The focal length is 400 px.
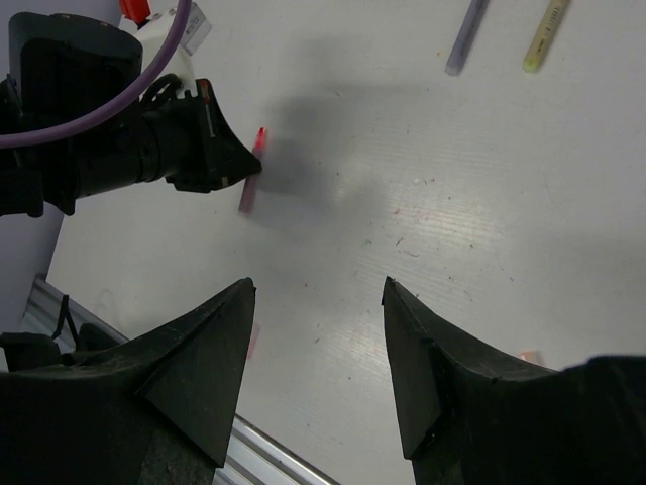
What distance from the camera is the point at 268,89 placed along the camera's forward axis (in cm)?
47.0

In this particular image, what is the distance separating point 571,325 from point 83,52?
0.366m

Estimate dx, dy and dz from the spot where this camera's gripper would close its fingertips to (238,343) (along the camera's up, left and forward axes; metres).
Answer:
(-0.014, 0.024, -0.023)

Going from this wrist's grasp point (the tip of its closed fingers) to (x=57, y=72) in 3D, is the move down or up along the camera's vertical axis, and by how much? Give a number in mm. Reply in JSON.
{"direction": "up", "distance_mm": 120}

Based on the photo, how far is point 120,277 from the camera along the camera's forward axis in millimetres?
570

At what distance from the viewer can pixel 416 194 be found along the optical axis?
0.356 metres

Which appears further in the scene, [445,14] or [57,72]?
[445,14]

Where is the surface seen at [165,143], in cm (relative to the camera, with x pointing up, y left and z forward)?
(8.0, 13.7, 32.7)

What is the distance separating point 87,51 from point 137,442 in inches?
9.85

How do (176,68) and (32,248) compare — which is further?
(32,248)

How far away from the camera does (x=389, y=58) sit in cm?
39.1

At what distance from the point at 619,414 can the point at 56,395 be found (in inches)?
2.26

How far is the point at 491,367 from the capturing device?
72 millimetres

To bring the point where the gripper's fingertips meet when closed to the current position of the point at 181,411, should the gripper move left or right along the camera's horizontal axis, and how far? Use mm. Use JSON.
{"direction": "left", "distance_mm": 25}

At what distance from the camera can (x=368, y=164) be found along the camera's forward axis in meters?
0.386

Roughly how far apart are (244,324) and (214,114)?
0.904 ft

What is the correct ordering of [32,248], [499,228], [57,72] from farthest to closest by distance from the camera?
1. [32,248]
2. [499,228]
3. [57,72]

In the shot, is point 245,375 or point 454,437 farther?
point 245,375

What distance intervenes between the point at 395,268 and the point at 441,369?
0.286m

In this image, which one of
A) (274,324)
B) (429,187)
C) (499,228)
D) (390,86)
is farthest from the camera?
(274,324)

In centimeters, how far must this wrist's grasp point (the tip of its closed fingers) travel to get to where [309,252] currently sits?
25.7

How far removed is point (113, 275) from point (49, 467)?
0.604 m

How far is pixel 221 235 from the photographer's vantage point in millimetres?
475

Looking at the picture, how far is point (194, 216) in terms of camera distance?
505 millimetres

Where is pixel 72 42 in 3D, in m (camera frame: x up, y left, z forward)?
(0.116, 0.153, 0.231)

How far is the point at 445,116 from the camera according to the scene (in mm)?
352

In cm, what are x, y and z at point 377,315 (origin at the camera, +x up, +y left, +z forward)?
(-6.8, -4.2, 35.8)
